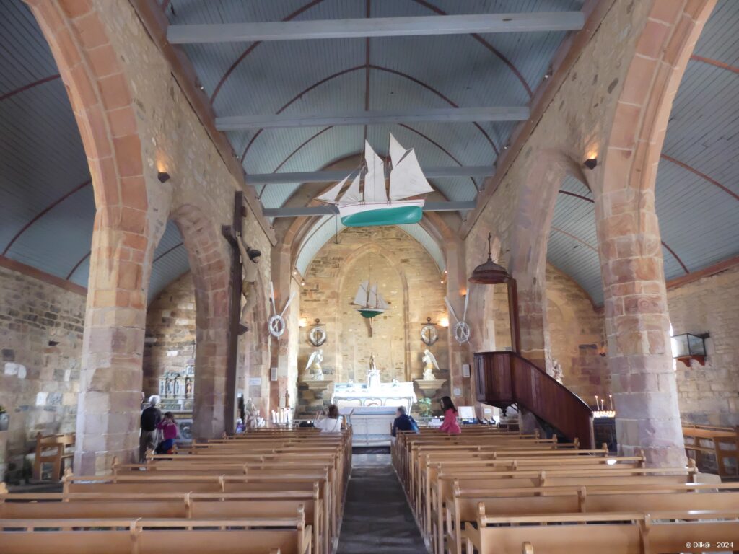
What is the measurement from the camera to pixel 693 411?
34.0 ft

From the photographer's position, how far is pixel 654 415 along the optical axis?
5.28 metres

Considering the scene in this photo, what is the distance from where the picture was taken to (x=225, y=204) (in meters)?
9.75

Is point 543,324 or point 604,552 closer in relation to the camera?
point 604,552

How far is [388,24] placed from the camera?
652 centimetres

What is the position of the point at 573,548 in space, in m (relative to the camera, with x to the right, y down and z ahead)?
(0.90, 1.20, 2.42)

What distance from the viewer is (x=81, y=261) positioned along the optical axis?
9609mm

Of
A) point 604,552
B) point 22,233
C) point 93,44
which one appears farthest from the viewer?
point 22,233

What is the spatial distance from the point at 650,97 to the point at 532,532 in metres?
4.81

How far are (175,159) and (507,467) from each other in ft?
17.9

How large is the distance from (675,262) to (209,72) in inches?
361

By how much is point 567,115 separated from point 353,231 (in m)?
12.1

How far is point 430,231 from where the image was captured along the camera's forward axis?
15.5m

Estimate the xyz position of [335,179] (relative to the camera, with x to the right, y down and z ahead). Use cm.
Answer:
(-70, -200, 1122)

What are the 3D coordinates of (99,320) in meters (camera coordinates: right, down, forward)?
(-2.75, 0.44, 5.58)

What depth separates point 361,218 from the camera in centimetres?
923

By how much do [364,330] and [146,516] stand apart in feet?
51.3

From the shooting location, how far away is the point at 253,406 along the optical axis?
43.9 ft

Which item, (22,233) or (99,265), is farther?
(22,233)

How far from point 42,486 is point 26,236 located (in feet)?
12.0

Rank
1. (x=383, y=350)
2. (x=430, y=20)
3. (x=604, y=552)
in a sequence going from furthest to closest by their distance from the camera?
(x=383, y=350) > (x=430, y=20) > (x=604, y=552)

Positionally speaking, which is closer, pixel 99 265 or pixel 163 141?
pixel 99 265

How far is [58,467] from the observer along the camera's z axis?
27.3ft
